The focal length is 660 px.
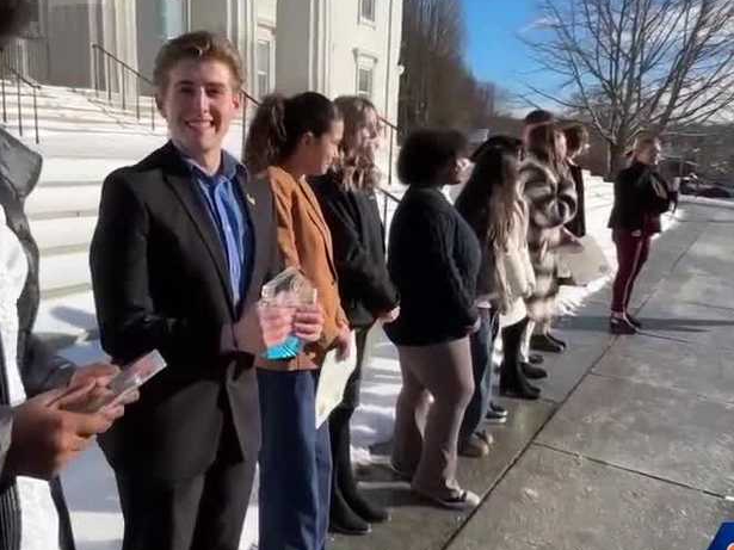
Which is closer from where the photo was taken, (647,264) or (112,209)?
(112,209)

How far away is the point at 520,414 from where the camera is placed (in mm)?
4926

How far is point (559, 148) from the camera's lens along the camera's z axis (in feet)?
17.7

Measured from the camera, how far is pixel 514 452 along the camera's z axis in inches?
170

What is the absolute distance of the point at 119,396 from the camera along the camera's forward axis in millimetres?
1001

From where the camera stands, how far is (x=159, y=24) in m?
14.7

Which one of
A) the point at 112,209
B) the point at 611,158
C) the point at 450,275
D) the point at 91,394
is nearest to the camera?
the point at 91,394

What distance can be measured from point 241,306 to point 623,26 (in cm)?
2903

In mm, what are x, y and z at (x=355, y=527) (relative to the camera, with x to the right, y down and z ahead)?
(-71, 1226, 3235)

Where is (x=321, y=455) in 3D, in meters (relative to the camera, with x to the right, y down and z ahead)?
(-0.20, 0.75, 2.75)

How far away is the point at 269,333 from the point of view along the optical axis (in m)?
1.82

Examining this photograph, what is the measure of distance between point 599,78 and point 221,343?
29171 mm

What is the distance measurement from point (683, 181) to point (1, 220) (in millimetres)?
40852

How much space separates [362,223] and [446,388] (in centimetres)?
96

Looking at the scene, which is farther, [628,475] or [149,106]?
[149,106]

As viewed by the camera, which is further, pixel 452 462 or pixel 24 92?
pixel 24 92

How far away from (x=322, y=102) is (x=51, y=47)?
11.3m

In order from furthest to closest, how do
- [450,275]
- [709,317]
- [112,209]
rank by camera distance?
[709,317], [450,275], [112,209]

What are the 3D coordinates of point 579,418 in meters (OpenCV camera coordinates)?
(1.46, 1.01, 4.95)

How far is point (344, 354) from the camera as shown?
2728 mm

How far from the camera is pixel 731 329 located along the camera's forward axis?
7.81 metres

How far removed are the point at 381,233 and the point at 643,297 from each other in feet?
23.2

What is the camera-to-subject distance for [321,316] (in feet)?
6.77
